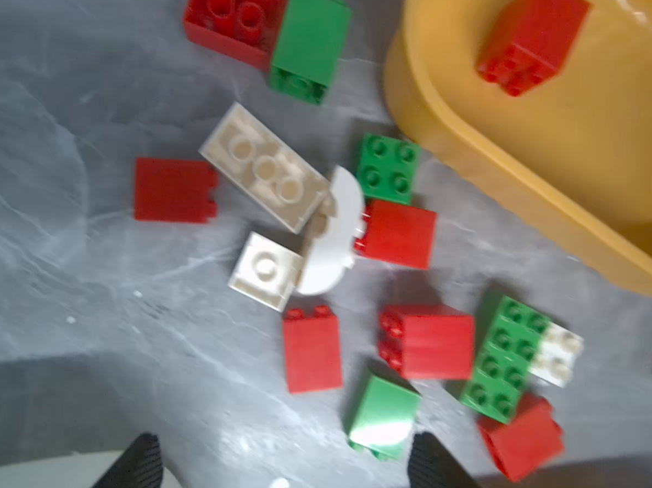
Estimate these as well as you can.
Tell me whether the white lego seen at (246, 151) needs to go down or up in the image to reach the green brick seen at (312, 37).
up
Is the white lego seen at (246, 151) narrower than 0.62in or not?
no
